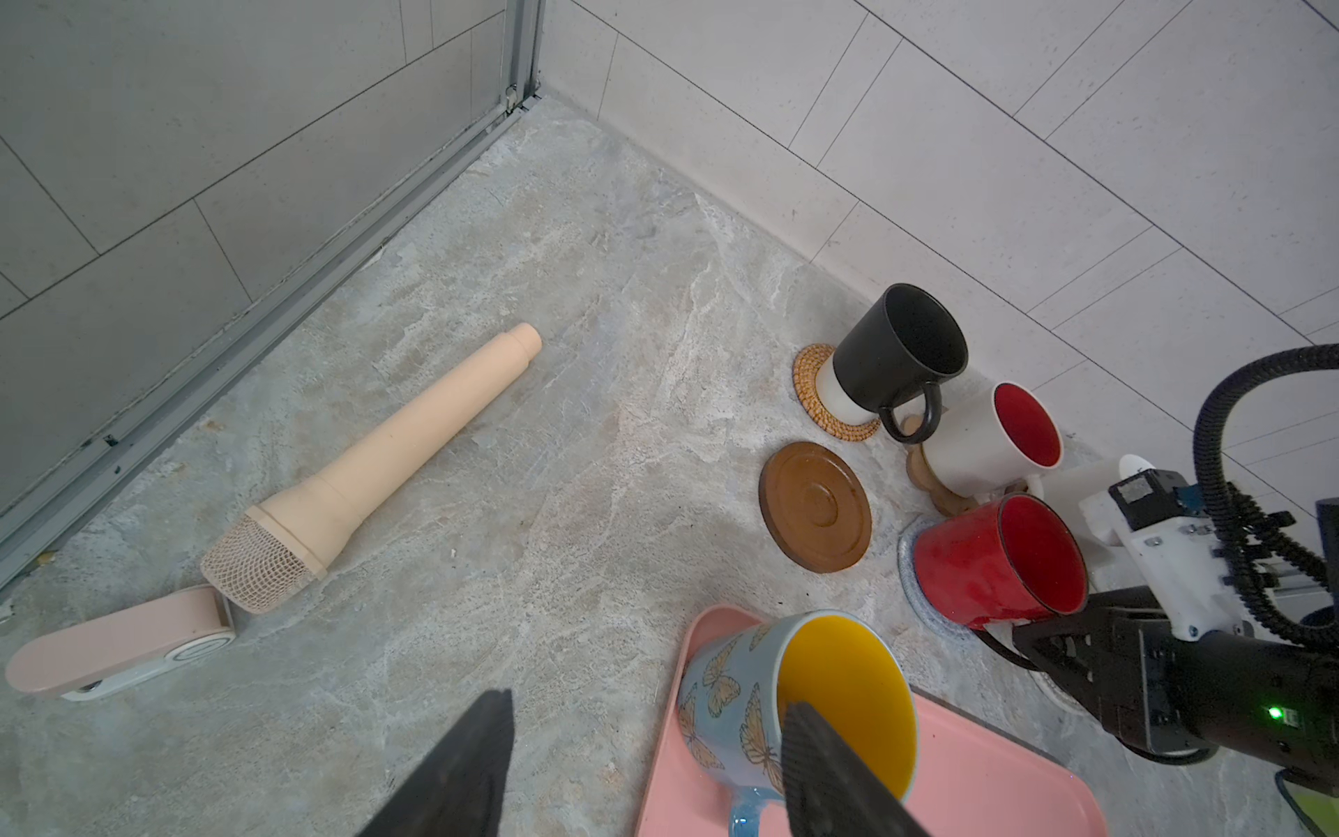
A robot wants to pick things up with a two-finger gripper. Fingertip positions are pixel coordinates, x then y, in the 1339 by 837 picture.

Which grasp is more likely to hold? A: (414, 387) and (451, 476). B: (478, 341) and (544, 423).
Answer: A

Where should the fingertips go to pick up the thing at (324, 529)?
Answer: [[371, 404], [451, 495]]

